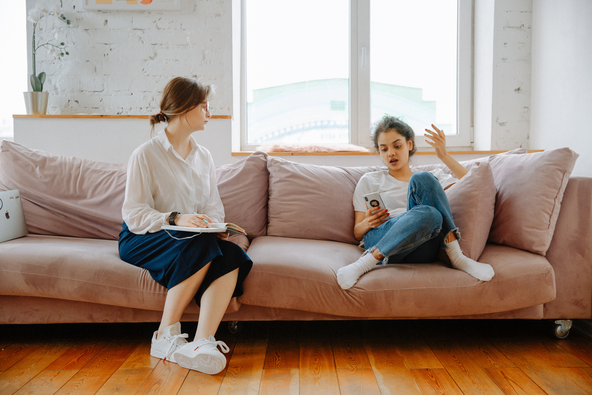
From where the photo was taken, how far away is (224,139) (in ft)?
8.88

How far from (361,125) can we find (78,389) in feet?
8.07

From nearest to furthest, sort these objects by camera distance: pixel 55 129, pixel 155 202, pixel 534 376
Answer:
pixel 534 376 → pixel 155 202 → pixel 55 129

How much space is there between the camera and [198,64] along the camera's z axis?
111 inches

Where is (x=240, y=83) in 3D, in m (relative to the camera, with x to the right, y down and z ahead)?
(-0.42, -0.87, 3.09)

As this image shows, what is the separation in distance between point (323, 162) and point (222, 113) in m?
0.79

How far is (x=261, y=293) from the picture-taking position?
149 centimetres

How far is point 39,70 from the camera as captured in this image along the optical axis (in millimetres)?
2785

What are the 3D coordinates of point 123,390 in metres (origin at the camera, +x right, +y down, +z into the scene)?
(-0.53, 0.59, 1.23)

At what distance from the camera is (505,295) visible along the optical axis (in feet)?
4.82

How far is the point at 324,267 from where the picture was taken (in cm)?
150

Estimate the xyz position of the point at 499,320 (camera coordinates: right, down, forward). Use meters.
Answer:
(0.94, 0.57, 1.87)

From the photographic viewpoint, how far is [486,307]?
148cm

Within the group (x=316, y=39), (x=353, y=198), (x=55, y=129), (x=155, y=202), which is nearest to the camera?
(x=155, y=202)

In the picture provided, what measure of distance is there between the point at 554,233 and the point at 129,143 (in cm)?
244

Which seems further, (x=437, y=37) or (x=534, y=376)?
(x=437, y=37)

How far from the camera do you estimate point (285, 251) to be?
163 cm

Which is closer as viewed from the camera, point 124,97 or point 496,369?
point 496,369

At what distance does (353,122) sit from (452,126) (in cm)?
78

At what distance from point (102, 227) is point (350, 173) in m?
1.27

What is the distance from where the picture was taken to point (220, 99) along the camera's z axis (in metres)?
2.82

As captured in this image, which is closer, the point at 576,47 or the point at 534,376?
the point at 534,376

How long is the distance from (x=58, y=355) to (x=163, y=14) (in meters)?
2.26
